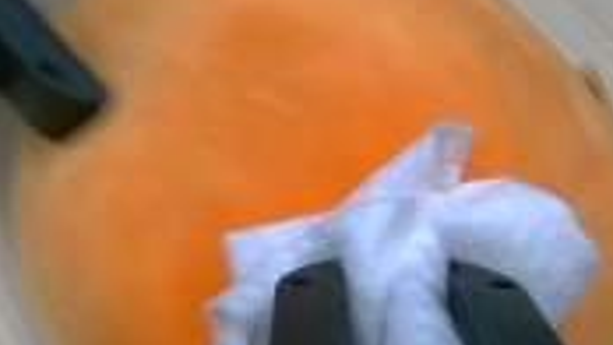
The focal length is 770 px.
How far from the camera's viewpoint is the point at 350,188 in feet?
0.350

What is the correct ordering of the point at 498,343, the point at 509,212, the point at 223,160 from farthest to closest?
the point at 223,160
the point at 509,212
the point at 498,343

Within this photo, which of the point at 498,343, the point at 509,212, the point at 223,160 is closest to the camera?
the point at 498,343

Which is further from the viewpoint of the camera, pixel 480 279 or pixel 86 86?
pixel 86 86

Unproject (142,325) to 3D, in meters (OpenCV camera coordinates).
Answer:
(-0.023, 0.021, 0.106)

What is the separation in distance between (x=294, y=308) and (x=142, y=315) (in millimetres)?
30

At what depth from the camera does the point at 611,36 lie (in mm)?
300

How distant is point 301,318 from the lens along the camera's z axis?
0.268ft

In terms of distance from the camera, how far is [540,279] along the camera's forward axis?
100 millimetres

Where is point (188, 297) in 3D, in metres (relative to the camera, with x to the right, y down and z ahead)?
(-0.016, 0.018, 0.106)

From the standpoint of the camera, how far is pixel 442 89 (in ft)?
0.380

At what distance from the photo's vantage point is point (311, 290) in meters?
0.088

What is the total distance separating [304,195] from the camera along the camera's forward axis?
0.106m

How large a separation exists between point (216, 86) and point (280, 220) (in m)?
0.037

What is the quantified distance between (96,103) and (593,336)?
0.095 meters

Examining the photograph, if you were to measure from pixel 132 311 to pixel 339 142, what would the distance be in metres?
0.038

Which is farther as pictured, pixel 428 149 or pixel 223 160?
pixel 223 160

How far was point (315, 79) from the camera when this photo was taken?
130 millimetres

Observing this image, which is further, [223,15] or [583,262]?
[223,15]

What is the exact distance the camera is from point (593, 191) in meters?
0.132

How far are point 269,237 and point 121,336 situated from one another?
0.028m

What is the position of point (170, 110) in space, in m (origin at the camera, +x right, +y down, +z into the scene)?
(-0.023, -0.010, 0.134)
